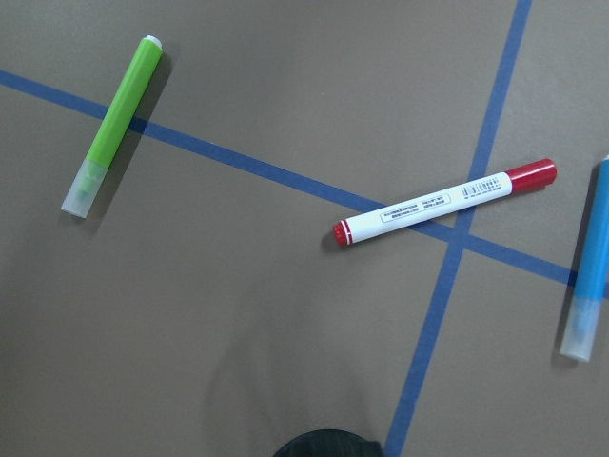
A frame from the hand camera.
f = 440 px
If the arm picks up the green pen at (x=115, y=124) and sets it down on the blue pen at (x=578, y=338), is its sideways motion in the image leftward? No
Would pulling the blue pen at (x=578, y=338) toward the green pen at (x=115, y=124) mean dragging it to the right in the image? No
